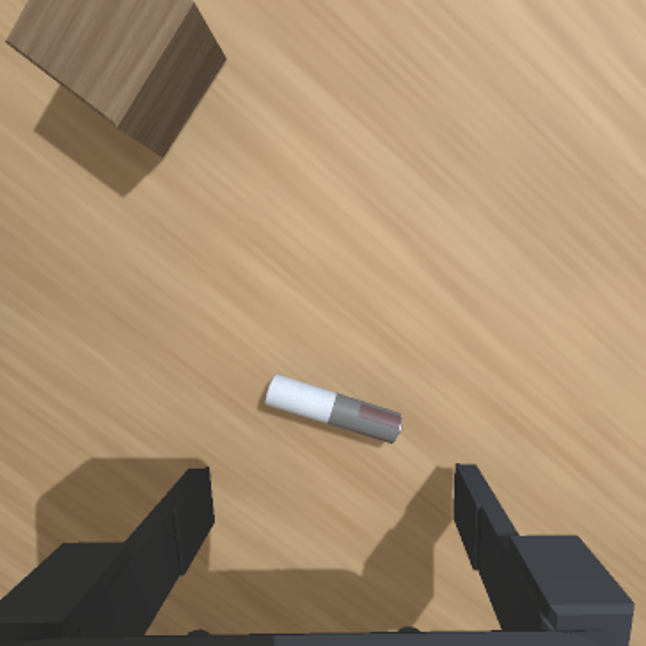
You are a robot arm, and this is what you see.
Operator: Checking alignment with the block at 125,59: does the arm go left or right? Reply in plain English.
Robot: I'd say left.
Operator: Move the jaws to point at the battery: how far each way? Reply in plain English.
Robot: The move is 0.0 in right and 1.2 in up.
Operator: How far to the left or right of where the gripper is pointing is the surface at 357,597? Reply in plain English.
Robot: It's 0.3 in right.
